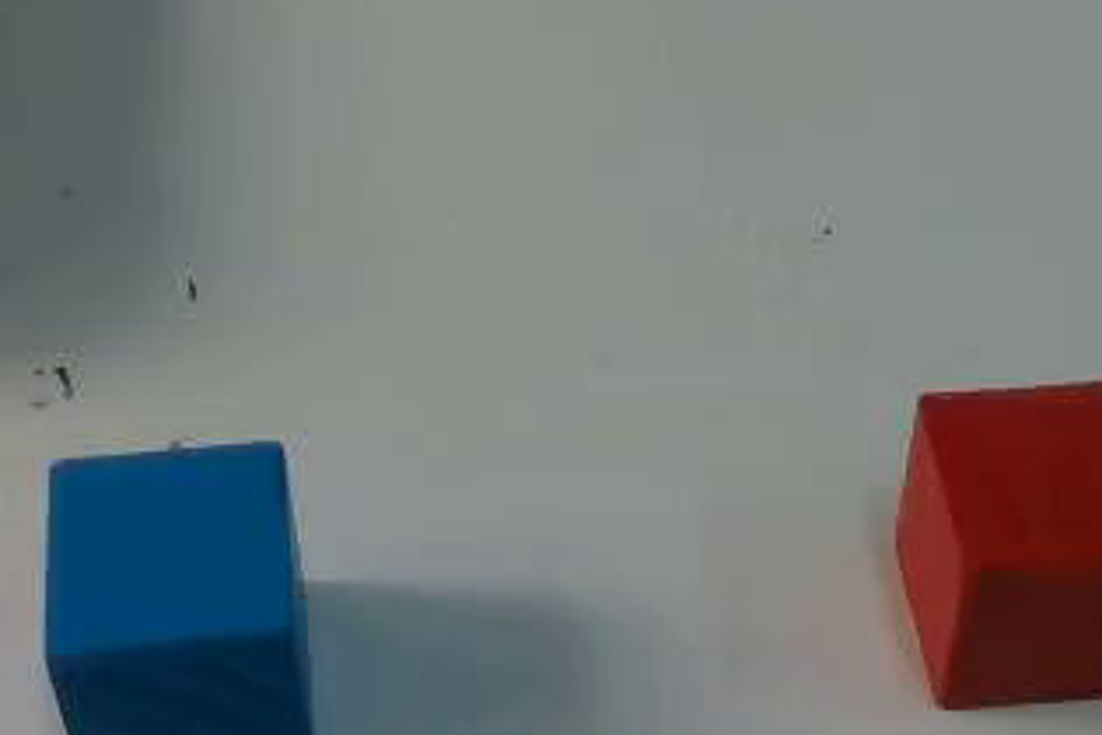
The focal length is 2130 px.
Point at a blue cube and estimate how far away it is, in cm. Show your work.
Position in the image: (173, 568)
Endpoints: (47, 626), (298, 604)
Size in pixels = sqrt((298 - 47)^2 + (626 - 604)^2) = 252 px
Actual size ≈ 4.9 cm
Distance from the camera = focal length * actual size / size in pixels = 2130 * 4.9 / 252 = 41.4 cm
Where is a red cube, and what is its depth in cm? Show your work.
Position in the image: (1051, 544)
Endpoints: (1038, 390), (1060, 697)
Size in pixels = sqrt((1060 - 1038)^2 + (697 - 390)^2) = 308 px
Actual size ≈ 6.7 cm
Distance from the camera = focal length * actual size / size in pixels = 2130 * 6.7 / 308 = 46.3 cm
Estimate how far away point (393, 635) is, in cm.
48.1
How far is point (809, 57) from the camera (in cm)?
61.4
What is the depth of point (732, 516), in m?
0.50
